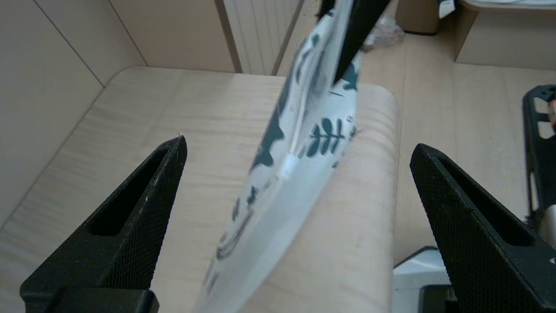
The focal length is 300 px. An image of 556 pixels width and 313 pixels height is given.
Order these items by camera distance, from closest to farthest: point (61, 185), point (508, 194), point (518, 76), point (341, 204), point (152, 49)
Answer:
point (341, 204) < point (61, 185) < point (152, 49) < point (508, 194) < point (518, 76)

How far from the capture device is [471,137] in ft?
3.709

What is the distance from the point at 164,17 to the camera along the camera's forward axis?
326mm

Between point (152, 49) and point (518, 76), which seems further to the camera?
point (518, 76)

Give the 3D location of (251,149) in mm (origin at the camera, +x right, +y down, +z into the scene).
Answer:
(-27, -7, 305)

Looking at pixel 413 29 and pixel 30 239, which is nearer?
pixel 30 239

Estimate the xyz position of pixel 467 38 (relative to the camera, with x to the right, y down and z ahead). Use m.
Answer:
(0.759, -0.476, 1.211)

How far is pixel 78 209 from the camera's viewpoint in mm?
289

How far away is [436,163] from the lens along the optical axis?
10.5 centimetres

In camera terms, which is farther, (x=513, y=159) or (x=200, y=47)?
(x=513, y=159)

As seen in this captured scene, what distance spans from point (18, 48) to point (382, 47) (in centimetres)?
141.4

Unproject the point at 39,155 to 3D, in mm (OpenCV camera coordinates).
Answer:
(-247, -1, 307)

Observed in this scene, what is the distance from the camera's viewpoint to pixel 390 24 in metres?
1.397

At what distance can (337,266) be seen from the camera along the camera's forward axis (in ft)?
0.761

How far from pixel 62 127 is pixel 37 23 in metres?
0.107

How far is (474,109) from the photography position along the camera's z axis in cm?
119.5

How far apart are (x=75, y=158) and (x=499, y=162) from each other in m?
1.254

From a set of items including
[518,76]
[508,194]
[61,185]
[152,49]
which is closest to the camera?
[61,185]

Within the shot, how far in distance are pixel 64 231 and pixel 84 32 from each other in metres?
0.214

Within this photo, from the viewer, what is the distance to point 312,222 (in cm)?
25.5

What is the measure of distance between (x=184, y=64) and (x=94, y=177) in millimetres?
170

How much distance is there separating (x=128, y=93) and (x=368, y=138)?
0.290m

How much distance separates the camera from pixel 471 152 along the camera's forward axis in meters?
1.098
